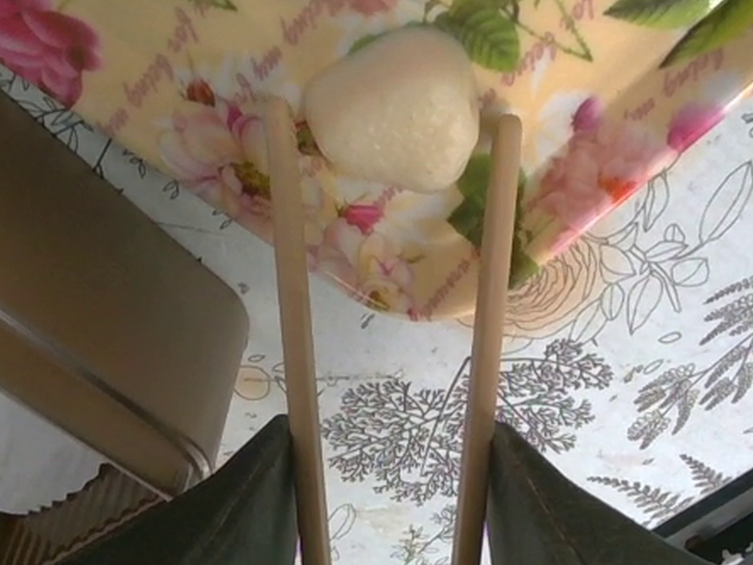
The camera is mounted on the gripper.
**Relative to the TCP, is the flowered tray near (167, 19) off to the right? True or false?**
false

**How far past the fingertips, in the pointing direction, is the flowered tray? Answer in a sentence.**
For the fingertips to be even with the flowered tray, the arm must advance 0.049 m.

